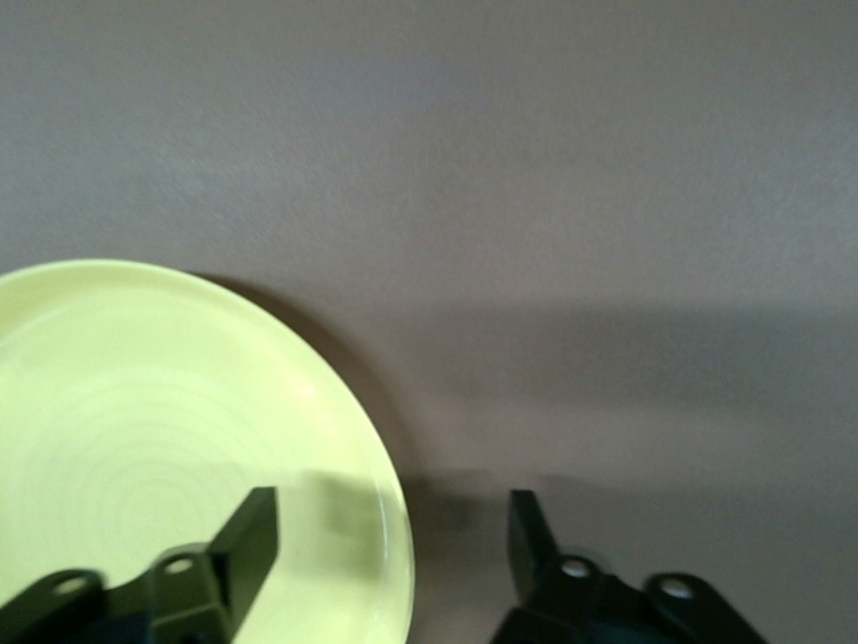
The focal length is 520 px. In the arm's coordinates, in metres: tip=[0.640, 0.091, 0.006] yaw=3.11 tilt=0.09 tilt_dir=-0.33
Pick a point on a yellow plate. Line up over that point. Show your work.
Yellow plate: at (158, 396)
Going straight down, the gripper lands at: (398, 513)
Offset right in the image ≈ -0.078 m
Offset up in the image ≈ 0.037 m
Image right, in the arm's axes = (cos(yaw), sin(yaw)) = (cos(3.11), sin(3.11)) = (-1.000, 0.032)
Image up, in the arm's axes = (-sin(yaw), cos(yaw)) = (-0.032, -1.000)
Move = offset right × image right + offset up × image up = -0.078 × (-1.000, 0.032) + 0.037 × (-0.032, -1.000) = (0.077, -0.039) m
Goal = tip + move = (0.640, 0.091) + (0.077, -0.039) = (0.717, 0.052) m
Length of the move = √(0.077² + (-0.039)²) = 0.086 m
Lined up before the move (within 0.02 m)? 0.086 ≥ 0.02, so no
